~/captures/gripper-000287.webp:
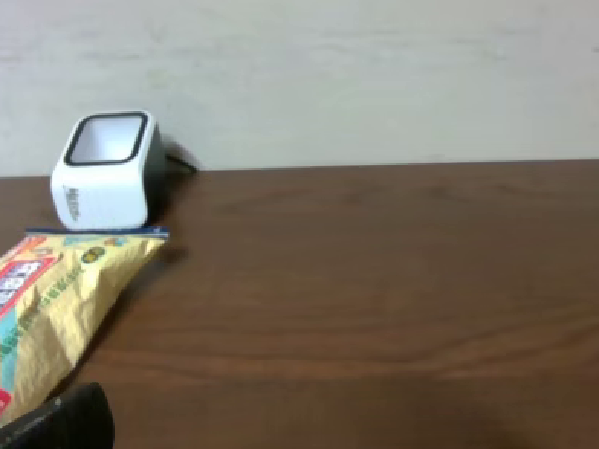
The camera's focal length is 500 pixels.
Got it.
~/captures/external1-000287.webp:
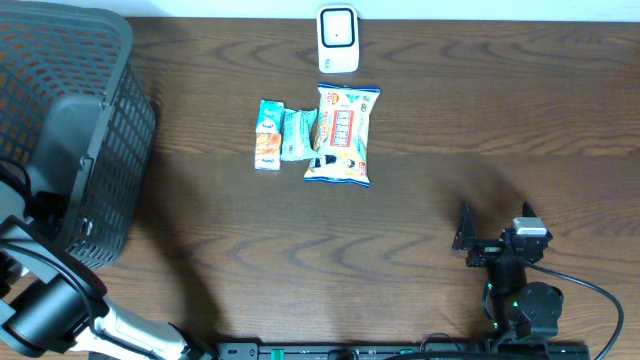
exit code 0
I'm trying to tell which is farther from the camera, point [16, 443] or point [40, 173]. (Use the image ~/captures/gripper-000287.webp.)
Point [40, 173].
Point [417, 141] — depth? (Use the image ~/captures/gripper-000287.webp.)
0.591 m.
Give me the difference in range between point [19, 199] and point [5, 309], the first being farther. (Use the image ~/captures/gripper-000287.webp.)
0.273 m.
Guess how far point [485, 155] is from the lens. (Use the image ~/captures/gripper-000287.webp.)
0.589 m.
